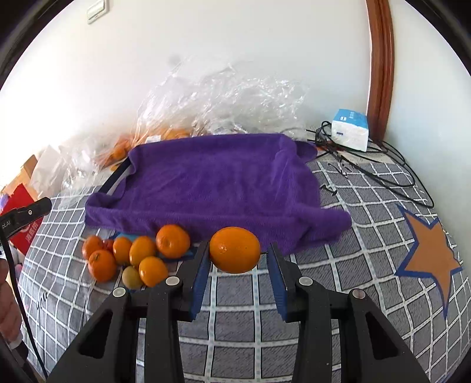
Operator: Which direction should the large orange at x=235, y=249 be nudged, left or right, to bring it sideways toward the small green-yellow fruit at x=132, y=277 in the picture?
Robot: left
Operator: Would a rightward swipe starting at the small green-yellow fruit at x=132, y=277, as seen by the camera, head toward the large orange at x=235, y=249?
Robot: yes
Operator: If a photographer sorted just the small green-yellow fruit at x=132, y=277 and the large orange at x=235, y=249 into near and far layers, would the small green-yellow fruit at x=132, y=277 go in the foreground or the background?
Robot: the background
